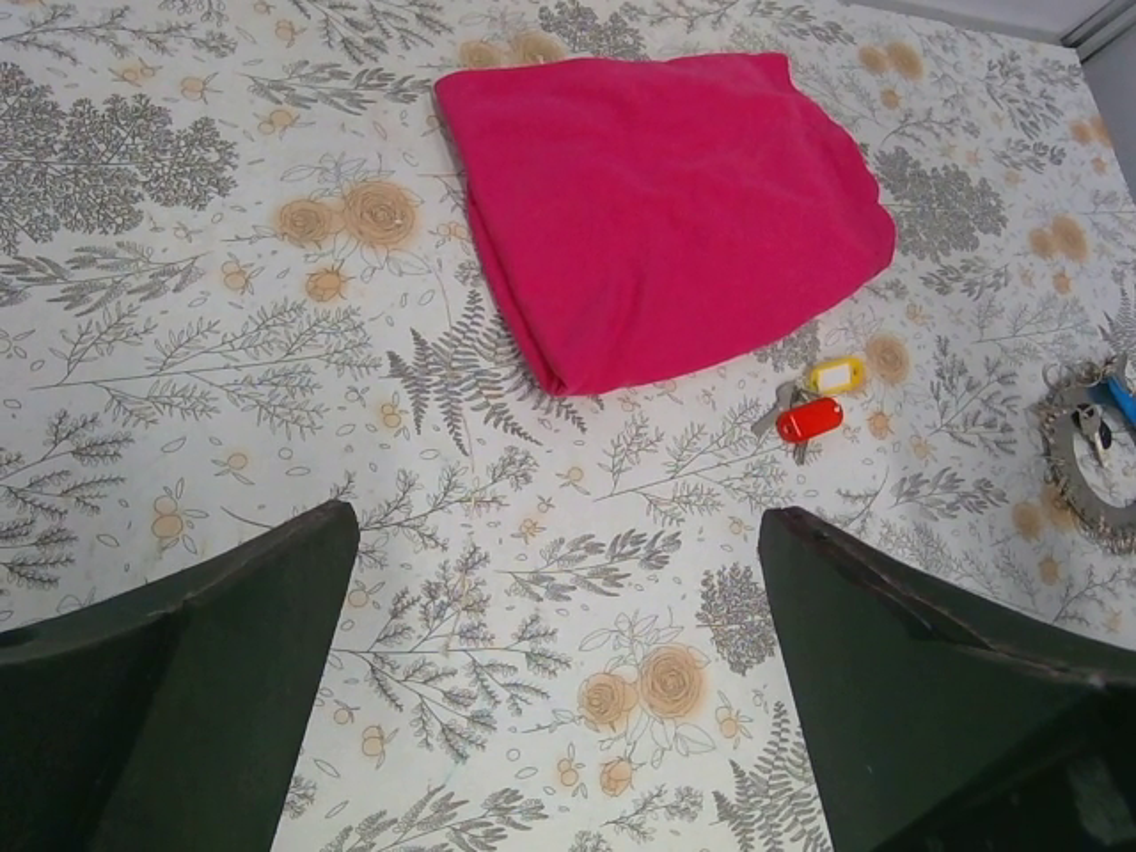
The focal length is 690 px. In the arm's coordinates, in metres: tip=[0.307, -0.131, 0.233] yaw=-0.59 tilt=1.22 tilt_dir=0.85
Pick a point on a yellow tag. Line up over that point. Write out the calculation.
Yellow tag: pixel (835, 377)
Spot straight below the gripper: (408, 601)
Error right in the picture ~ 0.273 m
Error up in the picture ~ 0.156 m
Picture right, in the arm's axes = (cos(yaw), sin(yaw)) = (cos(-0.59), sin(-0.59)) = (0.831, -0.556)
Picture up, in the arm's axes = (-sin(yaw), cos(yaw)) = (0.556, 0.831)
Move = error right * picture right + error up * picture up = 0.273 * (0.831, -0.556) + 0.156 * (0.556, 0.831) = (0.314, -0.022) m
New position = tip + move = (0.307, -0.131) + (0.314, -0.022) = (0.621, -0.153) m
Distance to move = sqrt(0.314**2 + (-0.022)**2) = 0.315 m
Already lined up (within 0.02 m)? 0.315 >= 0.02, so no
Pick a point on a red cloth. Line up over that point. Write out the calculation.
Red cloth: pixel (671, 212)
Spot straight below the gripper: (408, 601)
Error right in the picture ~ 0.145 m
Error up in the picture ~ 0.249 m
Picture right, in the arm's axes = (cos(yaw), sin(yaw)) = (cos(-0.59), sin(-0.59)) = (0.831, -0.556)
Picture up, in the arm's axes = (-sin(yaw), cos(yaw)) = (0.556, 0.831)
Move = error right * picture right + error up * picture up = 0.145 * (0.831, -0.556) + 0.249 * (0.556, 0.831) = (0.259, 0.126) m
New position = tip + move = (0.307, -0.131) + (0.259, 0.126) = (0.566, -0.005) m
Distance to move = sqrt(0.259**2 + 0.126**2) = 0.288 m
Already lined up (within 0.02 m)? 0.288 >= 0.02, so no
